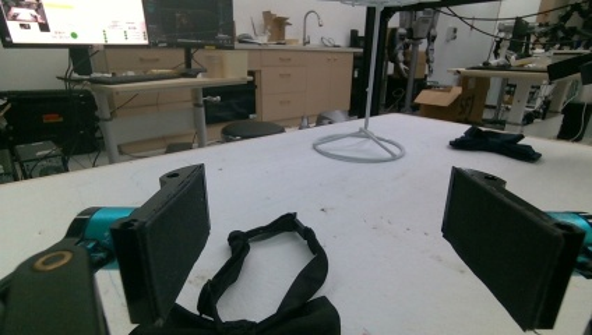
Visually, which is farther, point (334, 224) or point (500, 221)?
point (334, 224)

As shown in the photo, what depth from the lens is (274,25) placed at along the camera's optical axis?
301.4 cm

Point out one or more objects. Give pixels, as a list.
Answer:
- black bow tie (275, 278)

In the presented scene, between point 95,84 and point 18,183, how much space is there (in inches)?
46.97

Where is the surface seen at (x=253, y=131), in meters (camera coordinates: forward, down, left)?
(1.427, -0.168, 0.201)

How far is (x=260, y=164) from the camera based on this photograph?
0.396 meters

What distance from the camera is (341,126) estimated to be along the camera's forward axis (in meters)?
0.607

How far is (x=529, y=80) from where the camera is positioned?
1596mm

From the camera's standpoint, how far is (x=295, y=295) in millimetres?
162

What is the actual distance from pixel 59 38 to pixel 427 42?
3.282 metres

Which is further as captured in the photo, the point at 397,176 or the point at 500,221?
the point at 397,176

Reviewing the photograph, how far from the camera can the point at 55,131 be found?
2195mm

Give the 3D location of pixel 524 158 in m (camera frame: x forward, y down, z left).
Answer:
(0.431, -0.013, -0.327)

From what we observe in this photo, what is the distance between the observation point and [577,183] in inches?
13.88

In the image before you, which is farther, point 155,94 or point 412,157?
point 155,94

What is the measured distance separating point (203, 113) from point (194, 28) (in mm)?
513

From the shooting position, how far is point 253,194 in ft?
1.017
